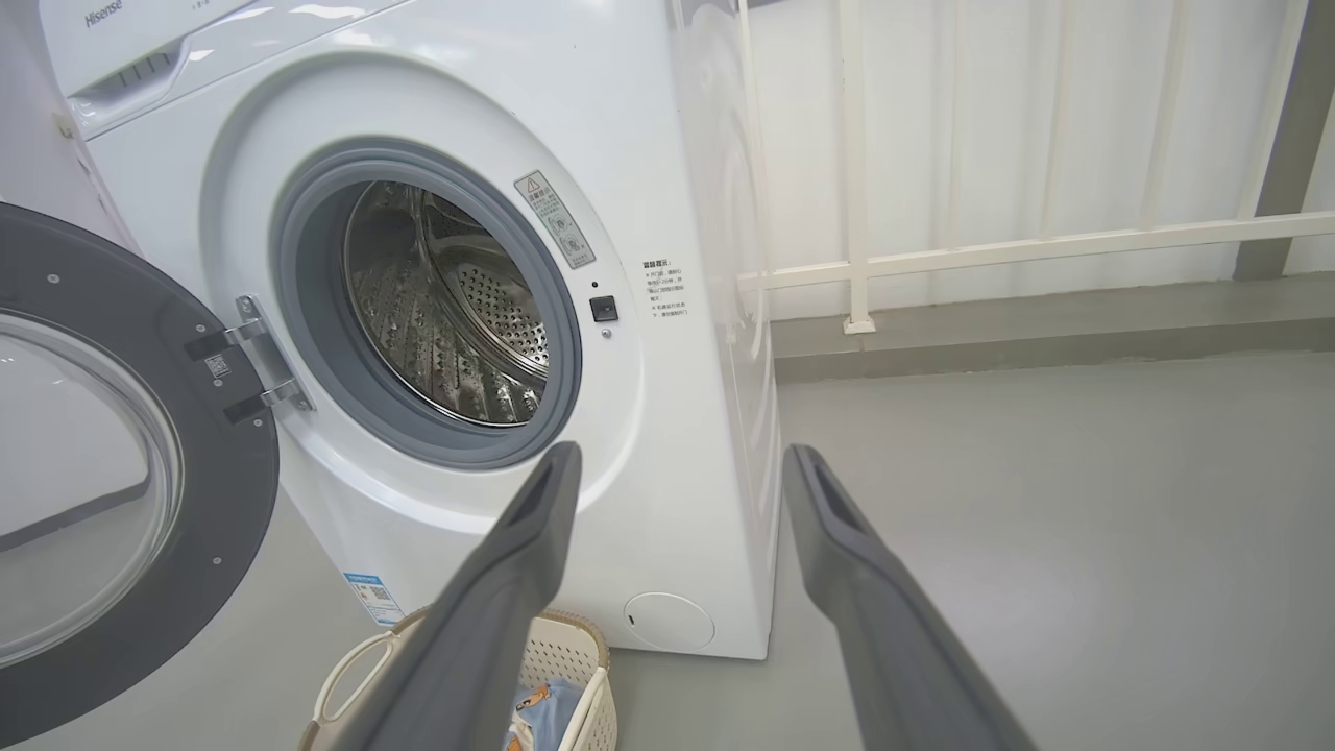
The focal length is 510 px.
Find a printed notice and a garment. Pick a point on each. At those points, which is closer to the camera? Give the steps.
Printed notice: pixel (539, 196), depth ≈ 39.8 cm
Garment: pixel (544, 705), depth ≈ 45.1 cm
Comparison: 39.8 < 45.1
Answer: printed notice
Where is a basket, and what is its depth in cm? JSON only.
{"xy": [567, 655], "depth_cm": 55.0}
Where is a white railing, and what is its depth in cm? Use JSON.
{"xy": [1147, 236], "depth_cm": 96.3}
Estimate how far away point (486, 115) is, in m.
0.374
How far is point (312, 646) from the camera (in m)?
0.740
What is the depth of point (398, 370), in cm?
62.1
